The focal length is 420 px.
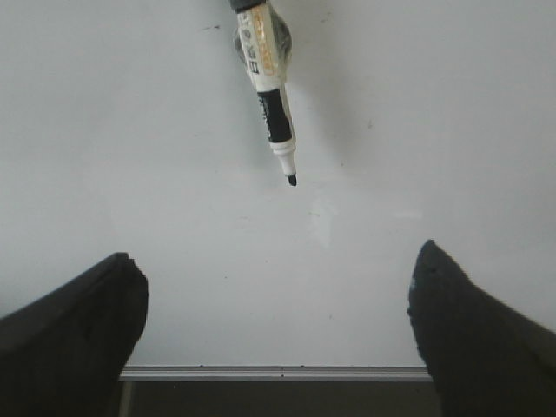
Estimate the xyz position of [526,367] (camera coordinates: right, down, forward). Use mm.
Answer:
(39, 28, 67)

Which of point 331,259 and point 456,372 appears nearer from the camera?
point 456,372

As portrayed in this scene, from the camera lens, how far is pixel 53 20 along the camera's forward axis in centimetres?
22.3

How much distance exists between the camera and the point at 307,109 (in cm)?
24.8

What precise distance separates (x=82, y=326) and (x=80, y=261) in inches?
9.68

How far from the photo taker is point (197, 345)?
1.153 ft

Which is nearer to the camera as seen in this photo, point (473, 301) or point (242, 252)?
point (473, 301)

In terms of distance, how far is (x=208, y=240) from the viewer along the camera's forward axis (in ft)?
0.97

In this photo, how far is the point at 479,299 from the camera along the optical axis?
0.280 feet

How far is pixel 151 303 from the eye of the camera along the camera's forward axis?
0.33 meters

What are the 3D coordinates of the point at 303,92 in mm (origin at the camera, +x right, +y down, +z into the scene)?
(14, -55, 243)

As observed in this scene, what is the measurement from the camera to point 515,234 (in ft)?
0.97

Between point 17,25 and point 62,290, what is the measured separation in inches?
7.68

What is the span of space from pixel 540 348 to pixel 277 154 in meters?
0.17

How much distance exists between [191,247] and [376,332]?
0.17 meters

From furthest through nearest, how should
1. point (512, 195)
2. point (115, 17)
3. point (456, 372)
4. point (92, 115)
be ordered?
point (512, 195)
point (92, 115)
point (115, 17)
point (456, 372)

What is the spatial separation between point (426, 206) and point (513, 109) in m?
0.08

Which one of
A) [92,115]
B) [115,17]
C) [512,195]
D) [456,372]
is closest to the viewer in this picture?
[456,372]

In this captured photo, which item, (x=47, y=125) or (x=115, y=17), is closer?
(x=115, y=17)

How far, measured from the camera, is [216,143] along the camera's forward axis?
25.9cm

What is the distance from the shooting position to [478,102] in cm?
24.7

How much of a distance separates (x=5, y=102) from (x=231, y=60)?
0.13 m

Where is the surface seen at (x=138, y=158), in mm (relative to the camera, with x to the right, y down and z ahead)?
(-87, -19, 264)
